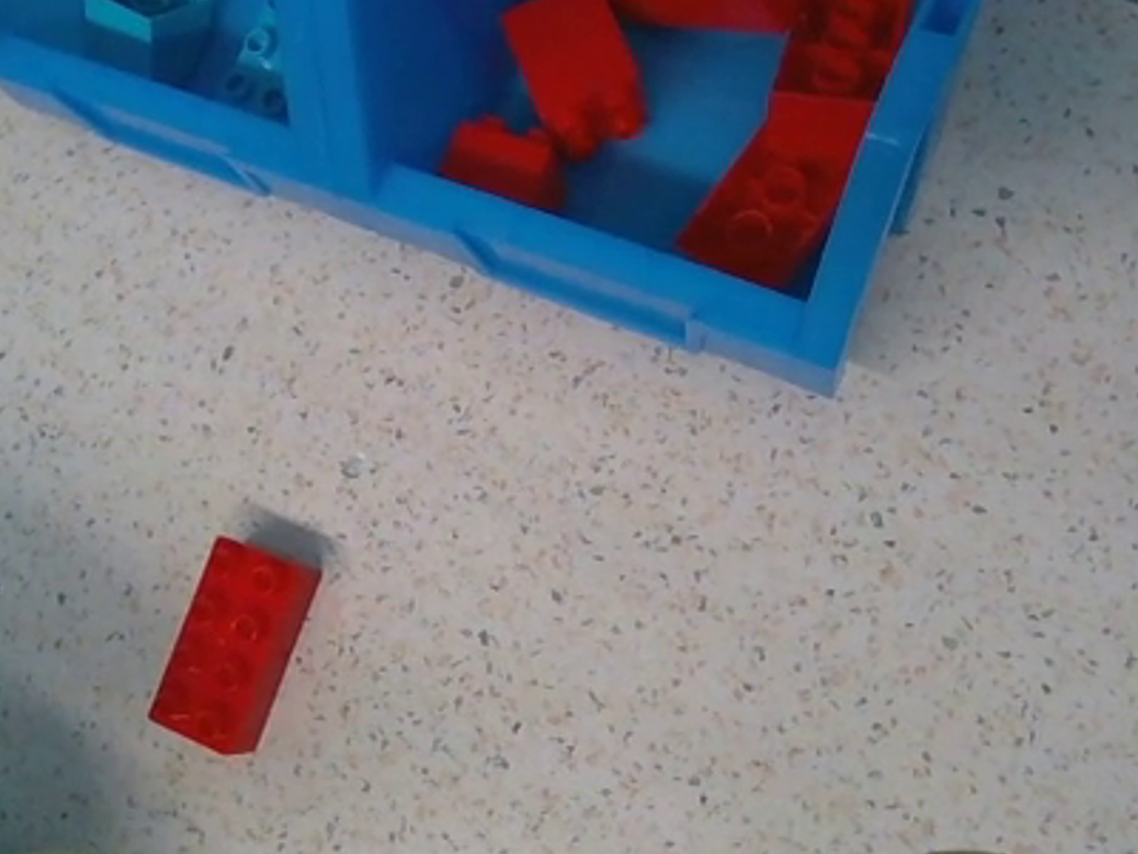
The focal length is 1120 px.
Operator: The lone red brick at x=234, y=641: how long?
Robot: 6.4 cm
Operator: Could you tell me the width of the lone red brick at x=234, y=641?
Robot: 3.5 cm
Operator: Depth-wise, which is further back, the bin at x=627, y=269 or the lone red brick at x=234, y=641?
Robot: the lone red brick
